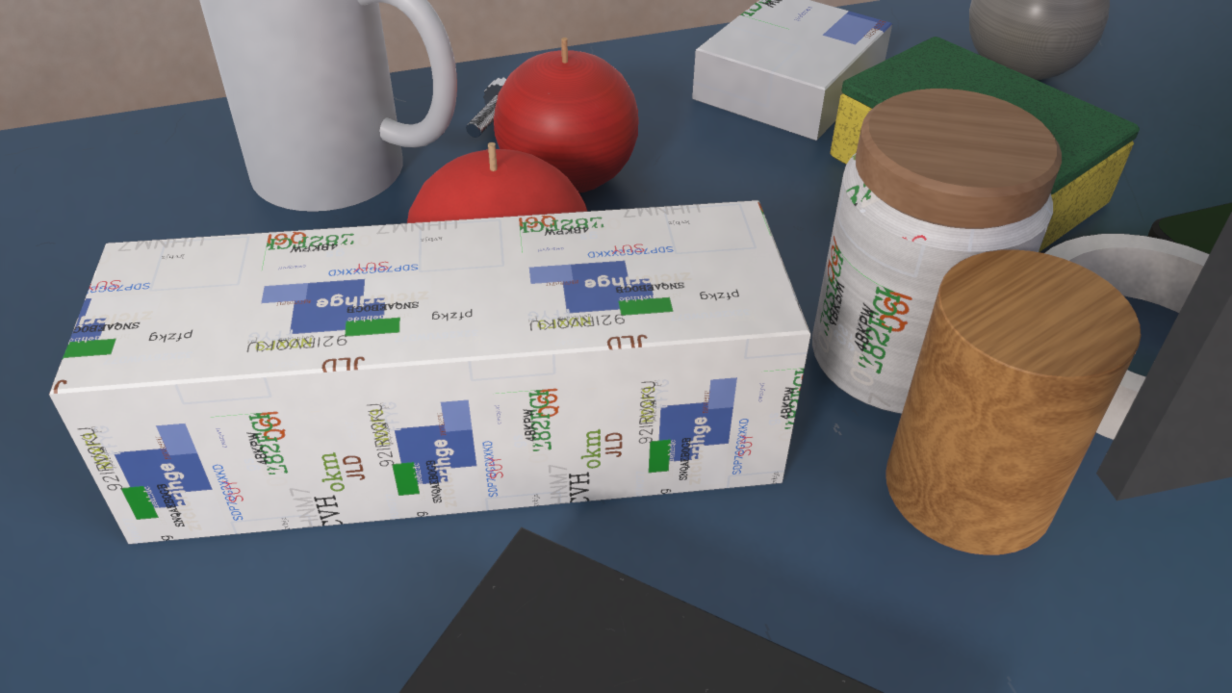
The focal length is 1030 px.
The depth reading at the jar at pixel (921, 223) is thirty-one centimetres.
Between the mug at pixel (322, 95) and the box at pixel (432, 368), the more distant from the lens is the mug.
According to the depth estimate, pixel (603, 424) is thirty-one centimetres from the camera.
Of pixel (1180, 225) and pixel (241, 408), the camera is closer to pixel (241, 408).
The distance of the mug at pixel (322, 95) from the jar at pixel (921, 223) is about twenty-four centimetres.
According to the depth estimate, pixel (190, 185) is forty-seven centimetres from the camera.
